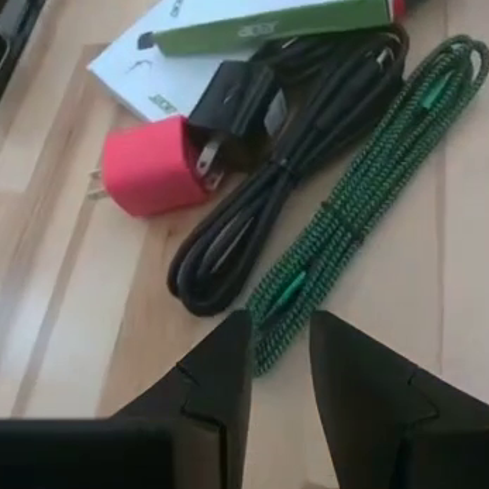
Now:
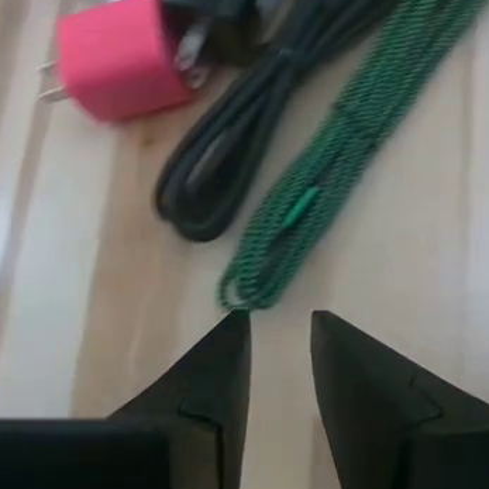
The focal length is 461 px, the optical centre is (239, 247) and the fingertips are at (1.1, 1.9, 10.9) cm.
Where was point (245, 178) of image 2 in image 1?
[246, 263]
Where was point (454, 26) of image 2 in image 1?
[426, 140]
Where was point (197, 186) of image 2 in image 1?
[205, 268]
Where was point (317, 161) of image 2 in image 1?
[308, 248]
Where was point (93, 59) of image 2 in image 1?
[129, 167]
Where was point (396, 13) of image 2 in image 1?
[376, 131]
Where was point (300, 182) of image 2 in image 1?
[292, 266]
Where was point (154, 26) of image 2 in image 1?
[180, 142]
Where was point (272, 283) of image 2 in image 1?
[266, 354]
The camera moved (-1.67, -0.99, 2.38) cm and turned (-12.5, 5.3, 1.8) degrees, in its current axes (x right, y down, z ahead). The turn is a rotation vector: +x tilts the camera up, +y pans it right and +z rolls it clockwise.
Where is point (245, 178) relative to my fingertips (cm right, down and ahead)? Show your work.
Same point in image 1: (246, 263)
Lens distortion: small
Corrected for the turn = (246, 263) rotated by (12.5, -5.3, -1.8) degrees = (202, 162)
Parallax in x = 202 − 245 = -43 px
Pixels from centre = 202 − 239 = -37 px
Depth = (focal length × move right − pixels from centre × move ahead) / parallax = (461 × (-1.67) − (-37) × 2.38) / (-43) = (-769.87 − (-88.06)) / (-43) = -681.81 / (-43) = 15.9 cm
Right of the camera = (x − centre x) × depth / focal length = (245 − 239) × 15.9 / 461 = 0.2 cm
Down from the camera = (y − centre y) × depth / focal length = (178 − 247) × 15.9 / 461 = -2.4 cm
Offset = (right, down, depth) − fingertips = (0.2, -2.4, 15.9) − (1.1, 1.9, 10.9) = (-0.9, -4.3, 5.0) cm
Is that point where the fingertips would close? no
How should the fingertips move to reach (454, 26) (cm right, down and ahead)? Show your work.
Same point in image 1: (426, 140)
Lens distortion: small
Corrected for the turn = (426, 140) rotated by (12.5, -5.3, -1.8) degrees = (385, 27)
Parallax in x = 385 − 454 = -69 px
Pixels from centre = 385 − 239 = 146 px
Depth = (focal length × move right − pixels from centre × move ahead) / parallax = (461 × (-1.67) − 146 × 2.38) / (-69) = (-769.87 − 347.48) / (-69) = -1117.35 / (-69) = 16.2 cm
Right of the camera ≈ 7.7 cm
Down from the camera ≈ -7.9 cm
Offset = (right, down, depth) − fingertips = (7.7, -7.9, 16.2) − (1.1, 1.9, 10.9) = (6.6, -9.8, 5.3) cm
Is that point where the fingertips would close? no
